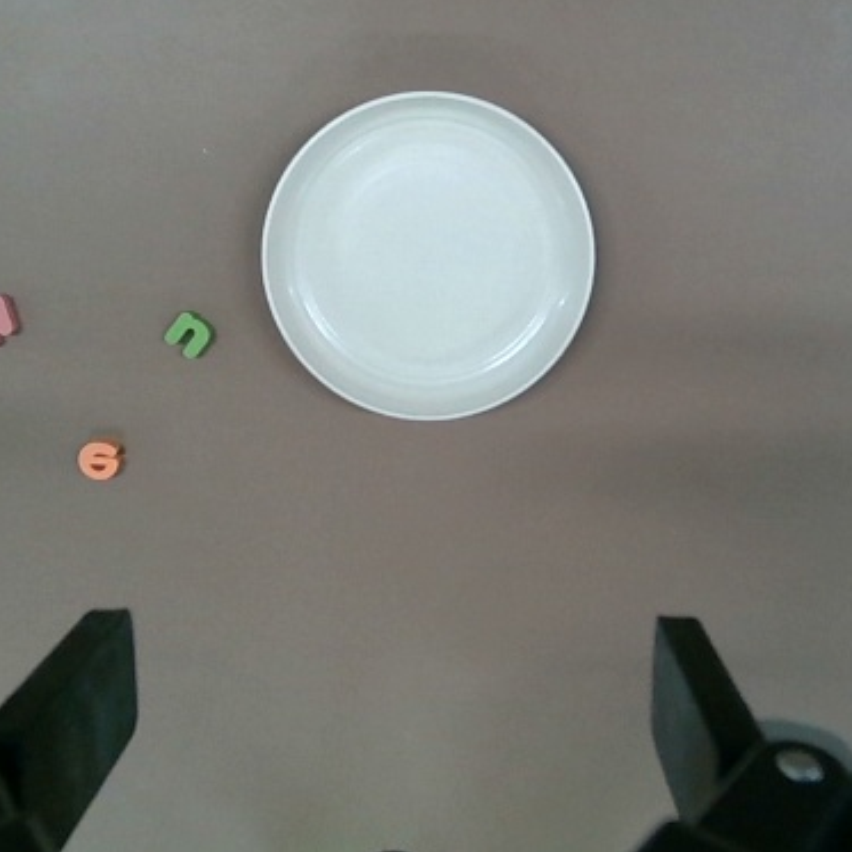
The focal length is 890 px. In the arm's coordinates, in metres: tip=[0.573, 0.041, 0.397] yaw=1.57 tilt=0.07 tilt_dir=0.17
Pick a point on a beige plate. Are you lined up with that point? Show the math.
Beige plate: at (428, 256)
Going straight down, the gripper lands at: (429, 295)
Error right in the image ≈ 0.000 m
Error up in the image ≈ 0.025 m
Image right, in the arm's axes = (cos(yaw), sin(yaw)) = (cos(1.57), sin(1.57)) = (0.001, 1.000)
Image up, in the arm's axes = (-sin(yaw), cos(yaw)) = (-1.000, 0.001)
Move = error right × image right + error up × image up = 0.000 × (0.001, 1.000) + 0.025 × (-1.000, 0.001) = (-0.025, 0.000) m
New position = tip + move = (0.573, 0.041) + (-0.025, 0.000) = (0.548, 0.041) m
Distance to move = √((-0.025)² + 0.000²) = 0.025 m
Lined up (within 0.02 m)? 0.025 ≥ 0.02, so no
